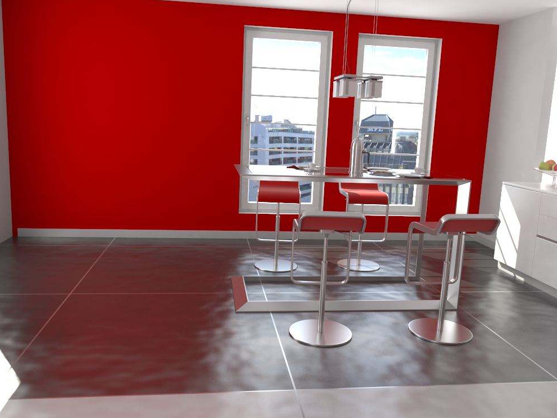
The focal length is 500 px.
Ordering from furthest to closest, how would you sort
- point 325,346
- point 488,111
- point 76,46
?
1. point 488,111
2. point 76,46
3. point 325,346

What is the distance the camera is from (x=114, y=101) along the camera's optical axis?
5.44 metres

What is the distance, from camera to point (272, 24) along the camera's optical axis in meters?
5.52

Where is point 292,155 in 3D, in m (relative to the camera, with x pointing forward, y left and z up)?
(5.93, -0.16, 0.63)

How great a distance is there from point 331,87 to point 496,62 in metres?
2.01

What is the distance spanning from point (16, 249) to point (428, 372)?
4.13m

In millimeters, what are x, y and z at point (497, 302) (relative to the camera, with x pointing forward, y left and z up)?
(4050, -1770, -756)

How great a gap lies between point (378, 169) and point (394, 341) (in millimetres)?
1492

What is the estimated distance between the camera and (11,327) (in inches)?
126

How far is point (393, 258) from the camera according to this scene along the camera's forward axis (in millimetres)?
5295

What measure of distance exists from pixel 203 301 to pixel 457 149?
383 centimetres

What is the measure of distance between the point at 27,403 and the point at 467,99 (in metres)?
5.46

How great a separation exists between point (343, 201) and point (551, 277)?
2.42 m

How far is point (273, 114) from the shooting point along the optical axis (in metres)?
5.81

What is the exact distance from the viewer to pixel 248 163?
19.2ft

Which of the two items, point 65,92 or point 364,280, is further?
point 65,92

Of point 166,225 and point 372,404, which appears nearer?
point 372,404

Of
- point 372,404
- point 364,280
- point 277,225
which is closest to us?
point 372,404

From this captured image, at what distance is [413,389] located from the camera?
265cm

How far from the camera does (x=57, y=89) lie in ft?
17.5

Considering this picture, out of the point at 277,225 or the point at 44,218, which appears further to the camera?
the point at 44,218

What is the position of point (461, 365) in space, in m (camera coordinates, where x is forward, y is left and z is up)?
(2.94, -1.07, -0.92)

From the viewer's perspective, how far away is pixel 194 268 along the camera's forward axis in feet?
15.2
